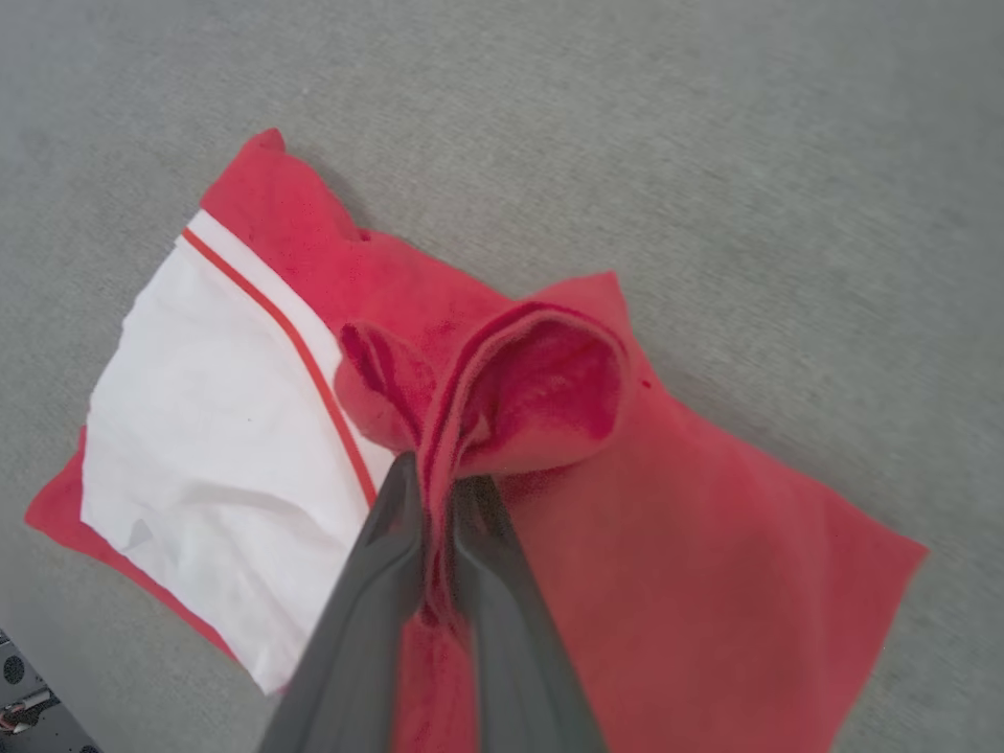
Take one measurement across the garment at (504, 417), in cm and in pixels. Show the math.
Actual size: about 27.5 cm
Opposite edges: (225, 172), (843, 715)
Size in the image = sqrt((843 - 225)^2 + (715 - 172)^2) = 823 px
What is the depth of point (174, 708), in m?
0.197
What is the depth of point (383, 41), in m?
0.224
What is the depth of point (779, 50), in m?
0.194
